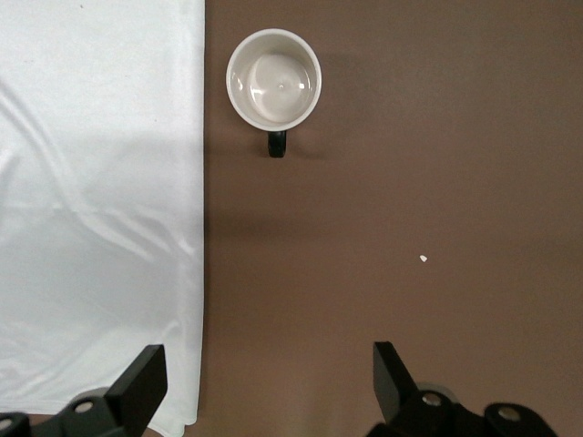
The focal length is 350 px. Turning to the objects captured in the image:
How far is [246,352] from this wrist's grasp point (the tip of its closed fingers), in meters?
0.406

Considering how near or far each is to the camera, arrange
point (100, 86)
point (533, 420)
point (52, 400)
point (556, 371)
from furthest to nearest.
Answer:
point (52, 400) → point (556, 371) → point (100, 86) → point (533, 420)

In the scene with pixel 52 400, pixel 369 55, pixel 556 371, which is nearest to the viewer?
pixel 369 55

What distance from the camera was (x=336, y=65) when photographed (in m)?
0.415

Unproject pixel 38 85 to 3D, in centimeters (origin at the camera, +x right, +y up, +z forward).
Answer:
(-32.1, 17.0, 44.0)

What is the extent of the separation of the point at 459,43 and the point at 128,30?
38.7 cm

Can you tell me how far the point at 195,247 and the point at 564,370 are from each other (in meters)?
0.567

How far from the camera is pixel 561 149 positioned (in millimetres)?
427

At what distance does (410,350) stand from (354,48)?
1.382 feet

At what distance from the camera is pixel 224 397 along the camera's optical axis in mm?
566

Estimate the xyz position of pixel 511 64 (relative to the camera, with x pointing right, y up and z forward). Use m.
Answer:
(0.252, 0.180, 0.403)

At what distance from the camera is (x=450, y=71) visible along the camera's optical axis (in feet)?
1.342

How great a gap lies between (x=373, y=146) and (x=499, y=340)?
341mm

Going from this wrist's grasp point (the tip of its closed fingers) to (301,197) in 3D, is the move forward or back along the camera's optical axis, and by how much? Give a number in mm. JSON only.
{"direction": "forward", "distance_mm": 300}

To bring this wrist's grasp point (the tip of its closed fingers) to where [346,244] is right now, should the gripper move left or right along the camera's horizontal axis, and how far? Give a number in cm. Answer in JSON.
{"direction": "right", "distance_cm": 8.3}

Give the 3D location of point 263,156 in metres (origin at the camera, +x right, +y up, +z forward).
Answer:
(-0.038, 0.082, 0.452)

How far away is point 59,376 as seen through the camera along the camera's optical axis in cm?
57.2

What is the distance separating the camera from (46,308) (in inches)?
21.06

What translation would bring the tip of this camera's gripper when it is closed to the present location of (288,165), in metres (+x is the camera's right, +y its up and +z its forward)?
(0.004, 0.130, 0.289)

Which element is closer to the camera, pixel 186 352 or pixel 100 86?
pixel 100 86

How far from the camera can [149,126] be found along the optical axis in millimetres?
447

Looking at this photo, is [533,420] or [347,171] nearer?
[533,420]

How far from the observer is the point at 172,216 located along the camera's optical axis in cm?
48.0

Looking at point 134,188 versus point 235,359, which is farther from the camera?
point 235,359

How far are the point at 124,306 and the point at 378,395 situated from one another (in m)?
0.486

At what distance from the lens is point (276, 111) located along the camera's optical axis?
434 mm

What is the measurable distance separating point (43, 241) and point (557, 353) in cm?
76.1
